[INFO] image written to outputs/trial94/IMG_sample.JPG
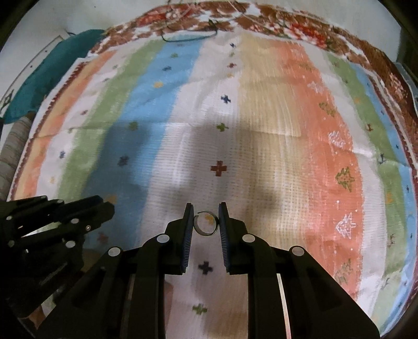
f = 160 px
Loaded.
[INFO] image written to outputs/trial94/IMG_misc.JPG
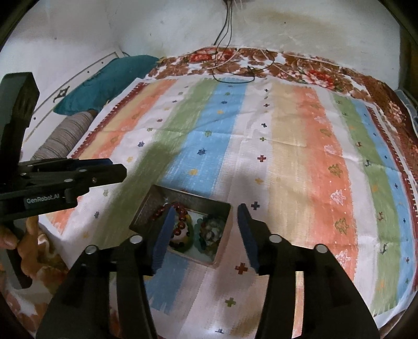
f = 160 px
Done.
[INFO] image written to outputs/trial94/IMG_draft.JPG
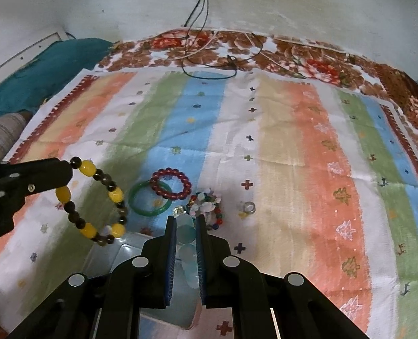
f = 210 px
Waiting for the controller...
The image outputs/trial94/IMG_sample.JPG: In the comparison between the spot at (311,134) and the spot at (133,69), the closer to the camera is the spot at (311,134).
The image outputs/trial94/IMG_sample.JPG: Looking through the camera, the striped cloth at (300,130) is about 21 centimetres away.
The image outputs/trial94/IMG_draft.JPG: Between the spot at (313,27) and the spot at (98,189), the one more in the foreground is the spot at (98,189).
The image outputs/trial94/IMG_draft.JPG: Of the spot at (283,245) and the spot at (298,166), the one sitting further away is the spot at (298,166).
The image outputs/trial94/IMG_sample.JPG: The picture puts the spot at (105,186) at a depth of 20 centimetres.
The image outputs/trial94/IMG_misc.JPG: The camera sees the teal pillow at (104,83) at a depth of 64 centimetres.
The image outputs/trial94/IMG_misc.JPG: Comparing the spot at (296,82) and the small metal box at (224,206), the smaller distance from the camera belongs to the small metal box at (224,206).
